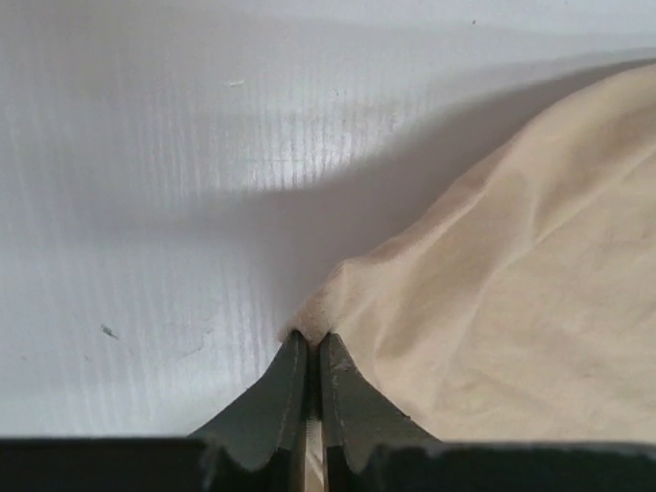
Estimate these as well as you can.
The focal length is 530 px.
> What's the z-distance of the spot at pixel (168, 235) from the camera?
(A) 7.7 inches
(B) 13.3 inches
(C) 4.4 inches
(A) 7.7 inches
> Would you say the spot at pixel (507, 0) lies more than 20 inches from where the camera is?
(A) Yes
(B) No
(B) No
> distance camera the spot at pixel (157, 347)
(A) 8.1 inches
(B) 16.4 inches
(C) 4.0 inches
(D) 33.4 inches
(A) 8.1 inches
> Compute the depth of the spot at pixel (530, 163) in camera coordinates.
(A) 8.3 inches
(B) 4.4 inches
(A) 8.3 inches
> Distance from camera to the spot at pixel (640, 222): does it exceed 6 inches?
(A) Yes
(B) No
(A) Yes
